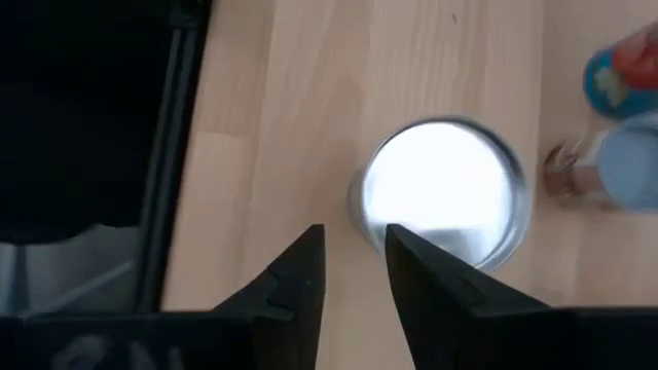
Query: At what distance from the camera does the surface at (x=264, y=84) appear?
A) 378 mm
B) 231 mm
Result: B) 231 mm
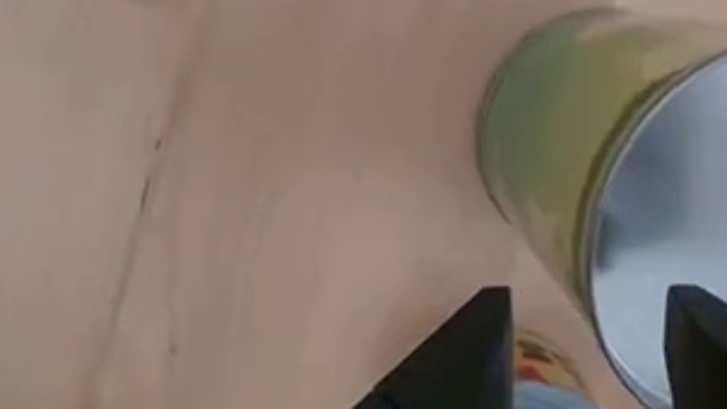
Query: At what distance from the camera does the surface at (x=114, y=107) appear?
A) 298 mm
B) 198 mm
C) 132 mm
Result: B) 198 mm
